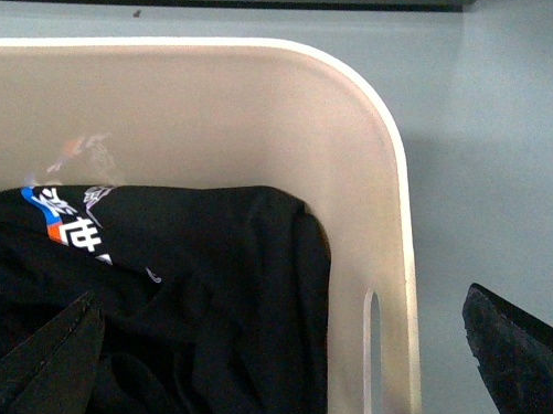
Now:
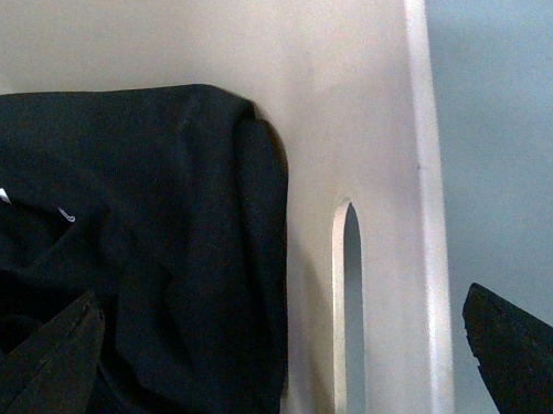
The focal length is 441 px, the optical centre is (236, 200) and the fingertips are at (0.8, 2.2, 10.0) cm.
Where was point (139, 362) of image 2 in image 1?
[214, 397]
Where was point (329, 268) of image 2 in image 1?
[362, 329]
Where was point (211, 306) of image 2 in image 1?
[273, 355]
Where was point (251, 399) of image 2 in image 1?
out of view
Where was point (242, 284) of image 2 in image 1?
[296, 338]
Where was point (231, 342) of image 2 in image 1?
[288, 383]
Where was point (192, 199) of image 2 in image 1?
[259, 272]
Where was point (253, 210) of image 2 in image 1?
[305, 283]
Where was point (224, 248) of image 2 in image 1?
[284, 311]
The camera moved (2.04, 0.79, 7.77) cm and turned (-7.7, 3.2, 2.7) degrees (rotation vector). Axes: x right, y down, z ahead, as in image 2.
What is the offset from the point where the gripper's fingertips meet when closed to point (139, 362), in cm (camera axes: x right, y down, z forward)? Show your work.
In image 1: (214, 397)
Lens distortion: small
With the camera's turn undone = (214, 397) rotated by (7.7, -3.2, -2.7) degrees = (198, 331)
Disparity in x = 198 - 139 = 59 px
Pixels from centre = 198 - 236 = -38 px
Depth = (focal length * move right - pixels from centre * move ahead) / disparity = (441 * 2.04 - (-38) * 7.77) / 59 = (899.64 - (-295.26)) / 59 = 1194.9 / 59 = 20.3 cm
Right of the camera = (x - centre x) * depth / focal length = (139 - 236) * 20.3 / 441 = -4.5 cm
Down from the camera = (y - centre y) * depth / focal length = (362 - 200) * 20.3 / 441 = 7.5 cm
From the fingertips = (right, down, depth) - fingertips = (-4.5, 7.5, 20.3) - (0.8, 2.2, 10.0) = (-5.3, 5.3, 10.3) cm
Is that point where the fingertips would close? no
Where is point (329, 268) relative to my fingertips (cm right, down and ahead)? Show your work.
In image 1: (362, 329)
Lens distortion: small, but the parallax is too slight for a reliable depth
Depth by eye ~ 12.4 cm
Right of the camera = (x - centre x) * depth / focal length = (329 - 236) * 12.4 / 441 = 2.6 cm
Down from the camera = (y - centre y) * depth / focal length = (268 - 200) * 12.4 / 441 = 1.9 cm
From the fingertips = (right, down, depth) - fingertips = (2.6, 1.9, 12.4) - (0.8, 2.2, 10.0) = (1.8, -0.3, 2.4) cm
Is that point where the fingertips would close? no
